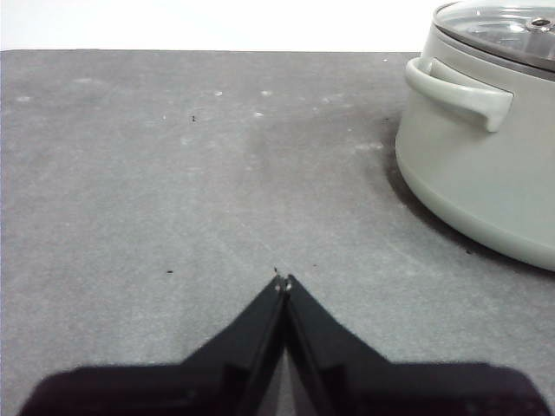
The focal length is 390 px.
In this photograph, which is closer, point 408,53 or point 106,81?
point 106,81

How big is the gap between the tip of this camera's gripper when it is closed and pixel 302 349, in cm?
4.5

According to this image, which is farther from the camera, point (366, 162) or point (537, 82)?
point (366, 162)

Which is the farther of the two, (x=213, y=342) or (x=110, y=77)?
(x=110, y=77)

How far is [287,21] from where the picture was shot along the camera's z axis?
67.6 cm

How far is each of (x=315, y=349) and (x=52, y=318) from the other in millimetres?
215

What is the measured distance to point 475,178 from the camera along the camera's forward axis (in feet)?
0.865

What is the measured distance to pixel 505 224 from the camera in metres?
0.260

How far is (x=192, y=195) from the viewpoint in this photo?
34.1 centimetres

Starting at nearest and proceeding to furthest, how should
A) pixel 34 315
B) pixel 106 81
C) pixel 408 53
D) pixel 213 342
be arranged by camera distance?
pixel 213 342 < pixel 34 315 < pixel 106 81 < pixel 408 53

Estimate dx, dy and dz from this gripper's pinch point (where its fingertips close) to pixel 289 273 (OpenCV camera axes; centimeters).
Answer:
(0.4, 1.9, 14.1)

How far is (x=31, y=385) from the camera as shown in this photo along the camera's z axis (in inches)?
8.05

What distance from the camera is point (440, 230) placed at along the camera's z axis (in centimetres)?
31.7

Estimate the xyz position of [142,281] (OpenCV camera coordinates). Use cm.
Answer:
(-9.4, 4.9, 26.3)

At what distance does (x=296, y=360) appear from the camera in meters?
0.101

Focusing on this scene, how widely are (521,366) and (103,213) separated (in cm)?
30.6

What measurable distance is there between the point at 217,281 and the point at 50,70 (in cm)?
49.1

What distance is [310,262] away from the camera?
28.3cm

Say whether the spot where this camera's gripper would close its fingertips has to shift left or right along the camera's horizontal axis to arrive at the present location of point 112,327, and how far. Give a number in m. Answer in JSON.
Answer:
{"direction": "left", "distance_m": 0.101}

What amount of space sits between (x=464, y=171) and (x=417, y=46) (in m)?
0.558

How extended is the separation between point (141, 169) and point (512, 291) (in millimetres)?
320

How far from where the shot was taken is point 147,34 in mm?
658

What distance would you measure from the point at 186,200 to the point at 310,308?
0.821ft

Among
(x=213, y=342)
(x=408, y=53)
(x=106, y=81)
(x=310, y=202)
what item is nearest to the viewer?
(x=213, y=342)

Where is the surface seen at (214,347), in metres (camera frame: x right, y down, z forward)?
(-0.015, 0.030, 0.084)

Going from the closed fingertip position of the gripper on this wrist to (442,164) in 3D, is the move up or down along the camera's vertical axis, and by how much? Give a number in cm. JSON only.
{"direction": "up", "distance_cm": 5.8}

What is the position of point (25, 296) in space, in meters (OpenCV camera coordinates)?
(-0.163, 0.056, 0.249)
